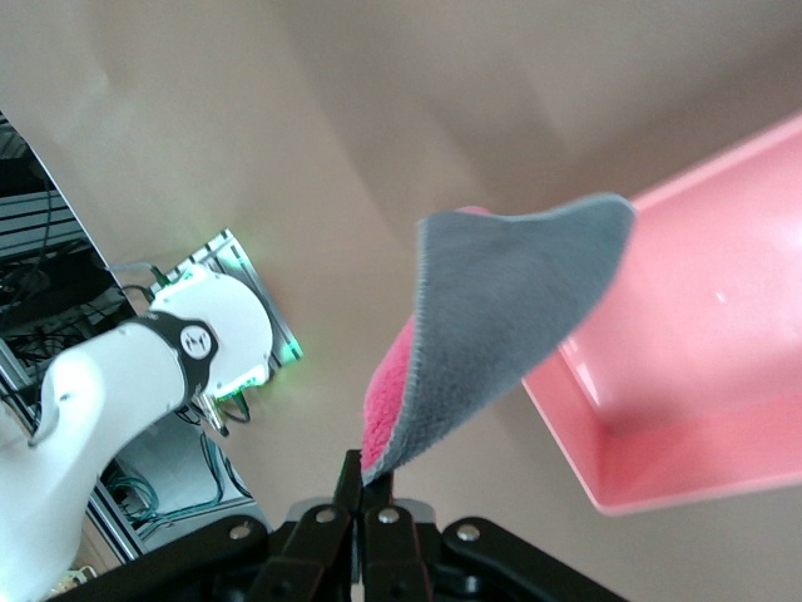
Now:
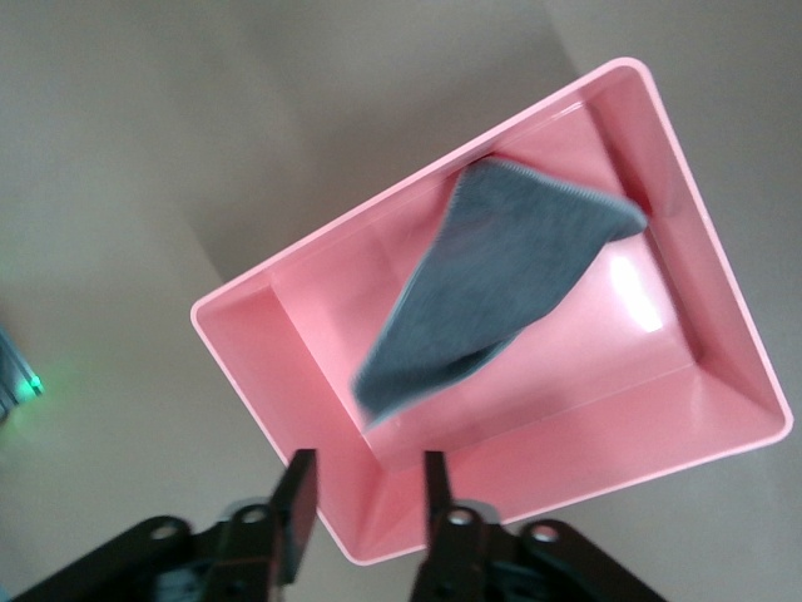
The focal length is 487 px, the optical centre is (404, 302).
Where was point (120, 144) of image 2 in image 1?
[381, 151]
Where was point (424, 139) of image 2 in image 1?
[671, 127]
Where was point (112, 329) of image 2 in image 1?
[363, 305]
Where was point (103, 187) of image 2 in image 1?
[364, 187]
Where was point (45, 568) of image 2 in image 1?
[296, 497]
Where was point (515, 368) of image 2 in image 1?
[753, 338]
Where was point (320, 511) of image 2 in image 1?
[571, 459]
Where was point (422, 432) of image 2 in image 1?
[648, 396]
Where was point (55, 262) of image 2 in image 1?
[319, 251]
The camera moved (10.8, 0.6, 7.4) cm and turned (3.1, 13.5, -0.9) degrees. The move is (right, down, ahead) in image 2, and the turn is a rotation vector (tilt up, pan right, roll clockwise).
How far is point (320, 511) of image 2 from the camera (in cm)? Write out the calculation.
Match in image 1: (571, 459)
Lens distortion: small
With the camera's turn undone = (571, 459) rotated by (-3.1, -13.5, 0.9) degrees = (450, 482)
Shift in x = 450 − 320 = 130 px
Pixels from centre = 450 − 404 = 46 px
Depth = (focal length × move right − pixels from centre × move ahead) ÷ shift = (487 × 10.8 − 46 × 7.4) ÷ 130 = (5259.6 − 340.4) ÷ 130 = 4919.2 ÷ 130 = 37.8 cm
